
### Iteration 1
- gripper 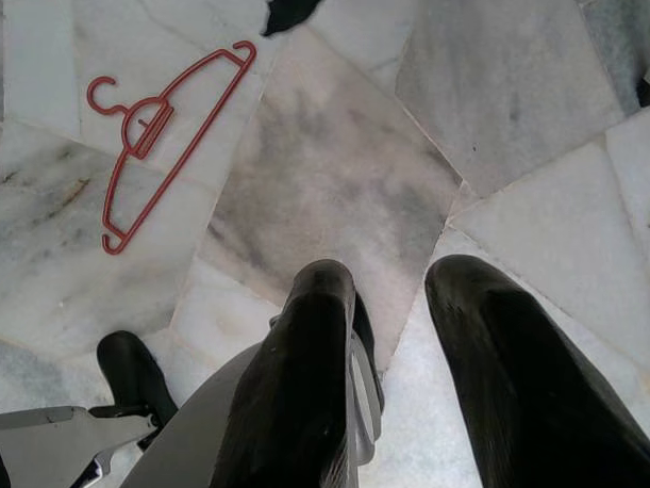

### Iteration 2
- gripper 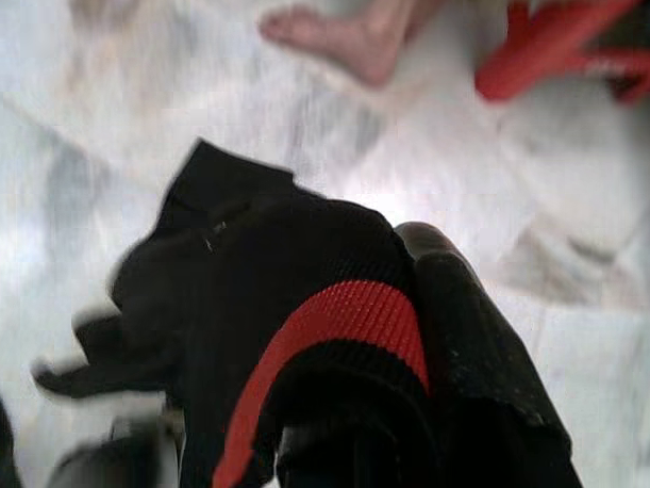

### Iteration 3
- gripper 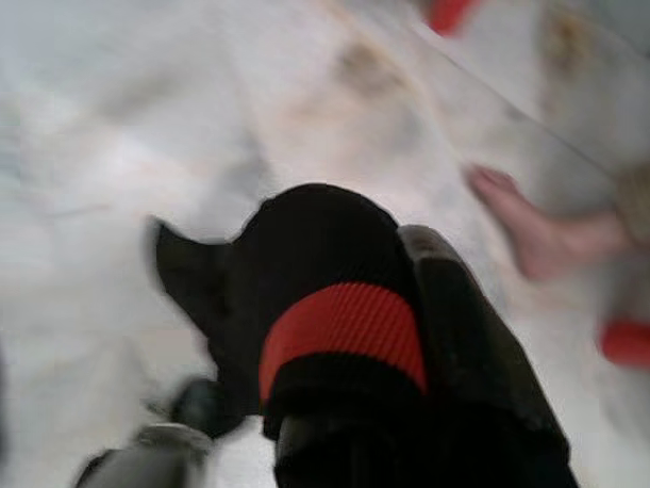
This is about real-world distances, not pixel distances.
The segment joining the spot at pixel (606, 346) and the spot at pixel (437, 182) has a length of 45.9 cm.
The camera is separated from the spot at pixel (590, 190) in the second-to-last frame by 83.8 cm.
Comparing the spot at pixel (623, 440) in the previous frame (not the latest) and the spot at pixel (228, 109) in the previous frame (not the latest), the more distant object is the spot at pixel (623, 440) in the previous frame (not the latest).
